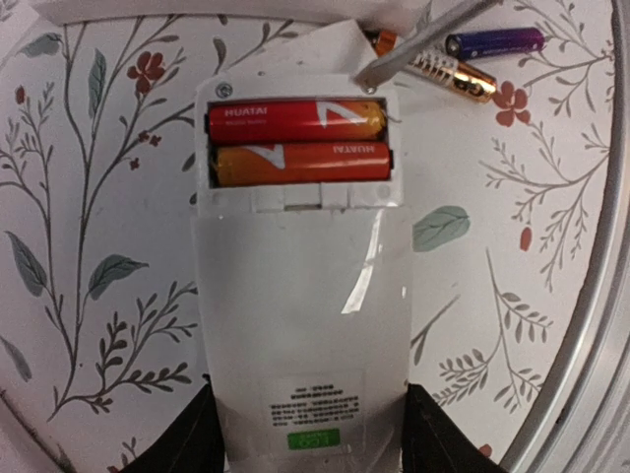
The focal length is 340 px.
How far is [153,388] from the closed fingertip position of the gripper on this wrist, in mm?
58

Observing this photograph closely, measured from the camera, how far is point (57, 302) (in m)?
0.100

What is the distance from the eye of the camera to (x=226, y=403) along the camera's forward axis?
0.266 feet

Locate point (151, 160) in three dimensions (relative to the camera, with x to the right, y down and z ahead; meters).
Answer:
(-0.053, -0.024, 0.100)

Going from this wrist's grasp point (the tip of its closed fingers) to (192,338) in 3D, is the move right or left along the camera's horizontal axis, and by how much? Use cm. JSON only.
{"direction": "left", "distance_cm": 4.0}

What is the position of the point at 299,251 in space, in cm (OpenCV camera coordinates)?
(-0.3, 0.5, 7.8)

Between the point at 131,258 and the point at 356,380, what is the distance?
3.16 inches

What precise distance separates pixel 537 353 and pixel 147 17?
19.7cm

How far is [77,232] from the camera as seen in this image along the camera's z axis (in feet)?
0.327

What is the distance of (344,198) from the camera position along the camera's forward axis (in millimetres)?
80

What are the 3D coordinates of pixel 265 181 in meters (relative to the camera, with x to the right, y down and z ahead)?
(-0.011, -0.012, 0.079)

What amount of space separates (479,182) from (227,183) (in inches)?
3.17

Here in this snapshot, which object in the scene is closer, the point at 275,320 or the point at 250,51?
the point at 275,320

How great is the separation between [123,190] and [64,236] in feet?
0.102

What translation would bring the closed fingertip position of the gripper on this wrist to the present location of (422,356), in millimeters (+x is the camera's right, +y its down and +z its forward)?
(37, -10, 10)

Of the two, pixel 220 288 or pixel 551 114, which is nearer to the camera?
pixel 220 288

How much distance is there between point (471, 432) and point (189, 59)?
17.2 cm

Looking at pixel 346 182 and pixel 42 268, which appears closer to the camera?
pixel 346 182

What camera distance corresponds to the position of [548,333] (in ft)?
0.344

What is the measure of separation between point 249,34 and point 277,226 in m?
0.071

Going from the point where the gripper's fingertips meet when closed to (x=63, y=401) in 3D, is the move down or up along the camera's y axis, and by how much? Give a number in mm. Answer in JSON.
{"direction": "down", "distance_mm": 19}

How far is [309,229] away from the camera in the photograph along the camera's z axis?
7.8 centimetres

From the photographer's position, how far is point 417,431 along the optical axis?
0.074 m

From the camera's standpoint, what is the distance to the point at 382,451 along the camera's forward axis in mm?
86

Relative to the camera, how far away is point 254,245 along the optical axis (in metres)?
0.077
